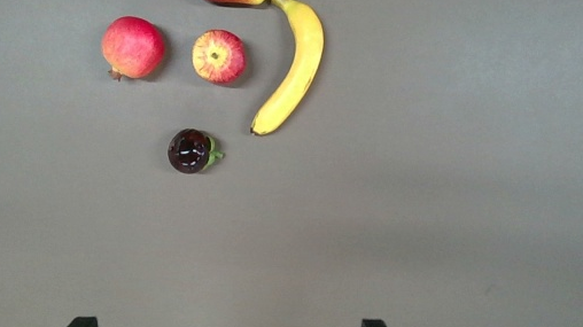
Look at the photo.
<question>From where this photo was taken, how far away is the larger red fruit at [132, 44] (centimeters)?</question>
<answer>roughly 56cm</answer>
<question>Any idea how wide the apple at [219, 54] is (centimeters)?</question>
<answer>roughly 7cm</answer>
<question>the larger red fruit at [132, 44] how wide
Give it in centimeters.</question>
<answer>roughly 8cm</answer>
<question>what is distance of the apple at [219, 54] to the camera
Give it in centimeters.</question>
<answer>roughly 56cm</answer>
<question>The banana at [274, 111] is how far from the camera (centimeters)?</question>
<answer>roughly 60cm</answer>
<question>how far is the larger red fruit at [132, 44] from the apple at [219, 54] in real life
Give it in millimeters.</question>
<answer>roughly 112mm</answer>
